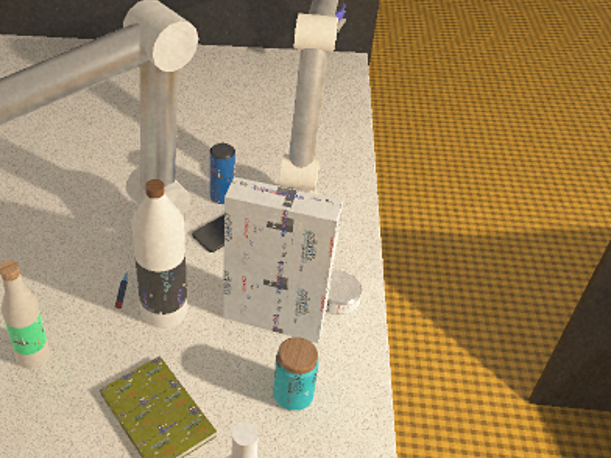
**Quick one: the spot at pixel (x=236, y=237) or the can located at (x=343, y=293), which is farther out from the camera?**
The can located at (x=343, y=293) is the farther one.

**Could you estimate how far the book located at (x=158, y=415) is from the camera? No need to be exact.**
Maybe 1.2 metres.

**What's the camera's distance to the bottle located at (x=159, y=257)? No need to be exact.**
About 1.2 metres.

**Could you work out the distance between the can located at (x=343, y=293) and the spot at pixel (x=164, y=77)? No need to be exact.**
I'd say 0.5 metres.

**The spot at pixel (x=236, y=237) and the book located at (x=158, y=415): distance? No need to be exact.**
Just about 0.3 metres.

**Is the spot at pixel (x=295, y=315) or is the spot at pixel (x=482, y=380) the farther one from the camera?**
The spot at pixel (x=482, y=380), I'd say.

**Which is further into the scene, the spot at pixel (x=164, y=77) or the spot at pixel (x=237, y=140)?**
The spot at pixel (x=237, y=140) is the more distant one.

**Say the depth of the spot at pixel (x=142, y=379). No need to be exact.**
About 1.2 metres from the camera.

